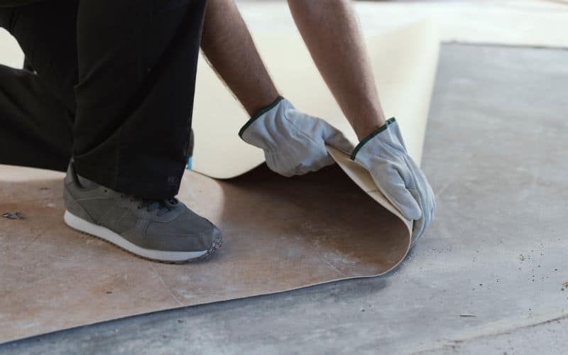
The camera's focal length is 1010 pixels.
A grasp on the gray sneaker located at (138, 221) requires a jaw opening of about 0.09 m.
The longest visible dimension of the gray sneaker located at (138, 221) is 0.27 m.
